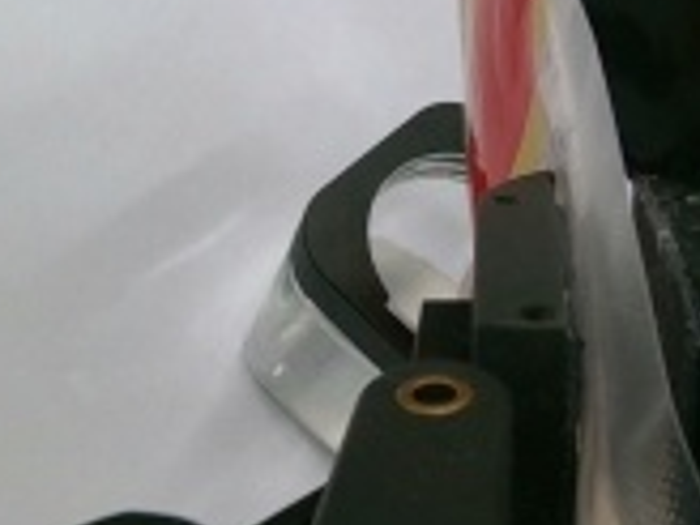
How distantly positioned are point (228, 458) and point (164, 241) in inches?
2.85

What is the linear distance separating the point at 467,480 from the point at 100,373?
0.23 metres

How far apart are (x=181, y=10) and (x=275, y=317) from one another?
142 millimetres

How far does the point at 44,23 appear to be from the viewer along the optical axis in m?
0.33

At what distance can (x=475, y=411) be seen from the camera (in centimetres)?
7.3

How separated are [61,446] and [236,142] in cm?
11.4

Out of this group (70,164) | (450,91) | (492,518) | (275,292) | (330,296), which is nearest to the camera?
(492,518)

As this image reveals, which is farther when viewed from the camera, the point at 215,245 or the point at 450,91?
the point at 450,91

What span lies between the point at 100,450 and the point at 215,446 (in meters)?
0.03

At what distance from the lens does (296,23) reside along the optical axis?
1.173ft

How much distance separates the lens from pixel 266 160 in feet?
1.08

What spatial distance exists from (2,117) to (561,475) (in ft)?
0.88

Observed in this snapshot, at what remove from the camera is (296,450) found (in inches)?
11.29

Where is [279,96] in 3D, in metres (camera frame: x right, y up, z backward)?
(-0.024, 0.060, -0.341)

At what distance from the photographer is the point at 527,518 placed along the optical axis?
0.08 m

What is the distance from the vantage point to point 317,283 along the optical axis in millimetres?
225

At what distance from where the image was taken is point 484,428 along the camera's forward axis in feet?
0.23

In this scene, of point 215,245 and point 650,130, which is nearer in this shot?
point 650,130

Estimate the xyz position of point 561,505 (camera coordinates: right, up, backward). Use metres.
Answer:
(0.019, -0.022, -0.083)

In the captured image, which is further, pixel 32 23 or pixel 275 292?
pixel 32 23

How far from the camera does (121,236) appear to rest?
0.30m

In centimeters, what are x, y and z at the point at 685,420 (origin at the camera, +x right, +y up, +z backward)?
(3.0, -1.4, -8.0)

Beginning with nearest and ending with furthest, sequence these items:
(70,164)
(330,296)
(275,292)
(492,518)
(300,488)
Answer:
(492,518) < (330,296) < (275,292) < (300,488) < (70,164)
